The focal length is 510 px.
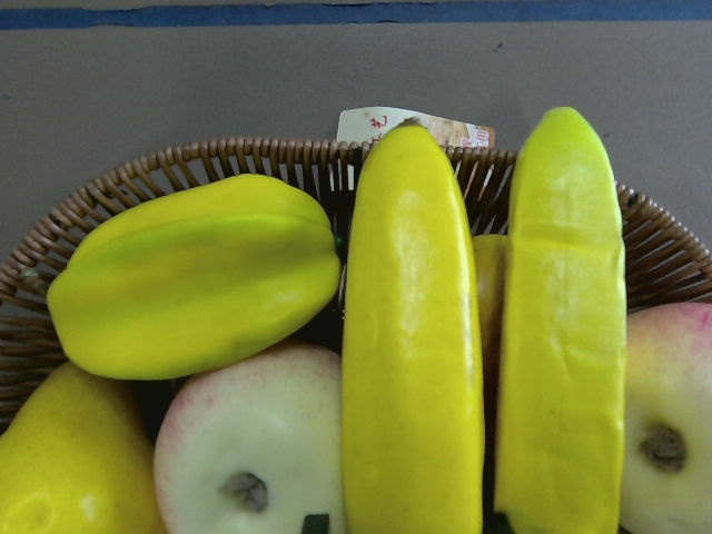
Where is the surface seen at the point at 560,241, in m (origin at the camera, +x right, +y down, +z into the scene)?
(0.055, -0.006, 0.139)

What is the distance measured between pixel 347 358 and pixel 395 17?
17.6 centimetres

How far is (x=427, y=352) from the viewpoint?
12.6 centimetres

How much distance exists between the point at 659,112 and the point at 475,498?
0.203 meters

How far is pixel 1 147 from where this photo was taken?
0.237m

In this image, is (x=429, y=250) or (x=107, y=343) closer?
(x=429, y=250)

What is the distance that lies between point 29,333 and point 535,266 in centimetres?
18.6

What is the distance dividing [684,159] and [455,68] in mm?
114

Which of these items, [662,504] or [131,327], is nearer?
[662,504]

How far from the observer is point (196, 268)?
16.1 cm

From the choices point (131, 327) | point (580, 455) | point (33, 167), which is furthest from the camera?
point (33, 167)

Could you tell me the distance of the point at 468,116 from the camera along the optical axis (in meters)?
0.237

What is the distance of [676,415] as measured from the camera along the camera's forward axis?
143mm

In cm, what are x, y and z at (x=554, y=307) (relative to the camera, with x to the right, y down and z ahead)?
(5.2, 1.1, 13.5)

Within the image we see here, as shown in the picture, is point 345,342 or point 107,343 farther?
point 107,343

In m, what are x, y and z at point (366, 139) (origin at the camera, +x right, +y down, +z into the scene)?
(0.004, -0.056, 0.230)

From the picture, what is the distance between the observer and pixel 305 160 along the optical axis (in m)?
0.192

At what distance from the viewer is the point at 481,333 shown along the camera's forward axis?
0.144 m

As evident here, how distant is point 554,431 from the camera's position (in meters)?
0.131

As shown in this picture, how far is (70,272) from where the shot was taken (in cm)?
16.8

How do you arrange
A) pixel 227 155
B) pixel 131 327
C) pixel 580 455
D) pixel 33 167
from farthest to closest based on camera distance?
pixel 33 167 > pixel 227 155 > pixel 131 327 > pixel 580 455

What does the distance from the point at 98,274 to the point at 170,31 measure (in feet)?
0.442
